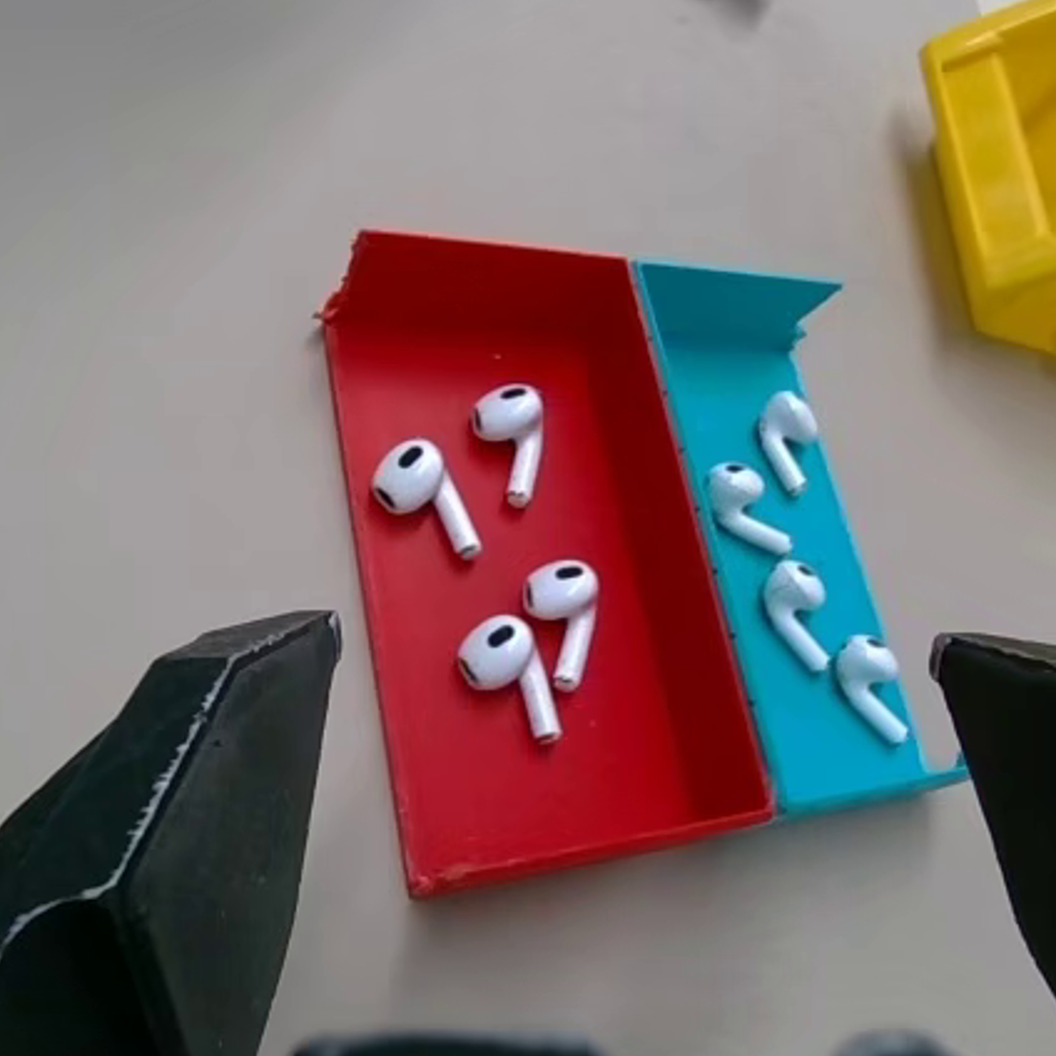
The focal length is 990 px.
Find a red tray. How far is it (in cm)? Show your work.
Pixel: (434, 322)
Edges: (362, 571), (691, 502)
Size in the image = sqrt((691 - 362)^2 + (571 - 502)^2) = 336 px
Physical size: about 7.9 cm
Depth = focal length * physical size / size in the image = 990 * 7.9 / 336 = 23.3 cm
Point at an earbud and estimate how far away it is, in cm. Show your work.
Pixel: (414, 479)
Edges: (387, 454), (480, 547)
Size in the image = sqrt((480 - 387)^2 + (547 - 454)^2) = 132 px
Physical size: about 3.0 cm
Depth = focal length * physical size / size in the image = 990 * 3.0 / 132 = 22.5 cm
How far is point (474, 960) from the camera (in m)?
0.200
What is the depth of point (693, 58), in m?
0.354
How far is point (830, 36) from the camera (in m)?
0.396
